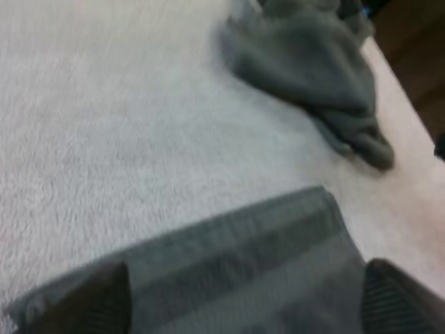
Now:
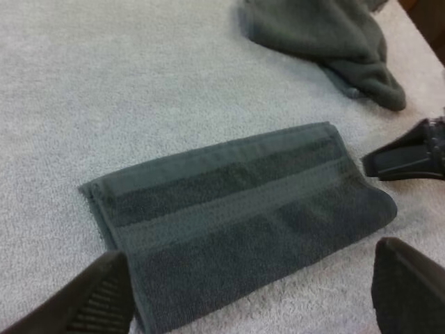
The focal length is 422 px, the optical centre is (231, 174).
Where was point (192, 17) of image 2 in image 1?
[165, 39]
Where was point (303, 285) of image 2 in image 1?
out of view
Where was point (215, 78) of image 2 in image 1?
[196, 126]
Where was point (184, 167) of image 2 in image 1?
[160, 260]
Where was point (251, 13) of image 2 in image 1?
[239, 44]
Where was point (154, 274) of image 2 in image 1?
out of view
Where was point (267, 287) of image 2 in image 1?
out of view
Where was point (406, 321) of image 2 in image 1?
on the gripper
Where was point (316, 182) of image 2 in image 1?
[316, 269]
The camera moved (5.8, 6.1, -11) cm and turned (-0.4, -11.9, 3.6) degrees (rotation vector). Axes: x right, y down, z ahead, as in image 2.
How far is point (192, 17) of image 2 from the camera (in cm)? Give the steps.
In image 1: (165, 39)
Lens distortion: small
With the camera's turn undone = (165, 39) rotated by (0.4, 11.9, -3.6) degrees = (245, 39)
Disparity in x = 245 − 192 = 53 px
Pixels from centre = 245 − 231 = 14 px
Depth = (focal length × move right − pixels from centre × move ahead) ÷ disparity = (422 × 5.8 − 14 × (-11)) ÷ 53 = (2447.6 − (-154)) ÷ 53 = 2601.6 ÷ 53 = 49.1 cm
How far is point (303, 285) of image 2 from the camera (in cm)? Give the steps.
In image 1: out of view, so can't triangulate
Estimated depth ≈ 37.1 cm
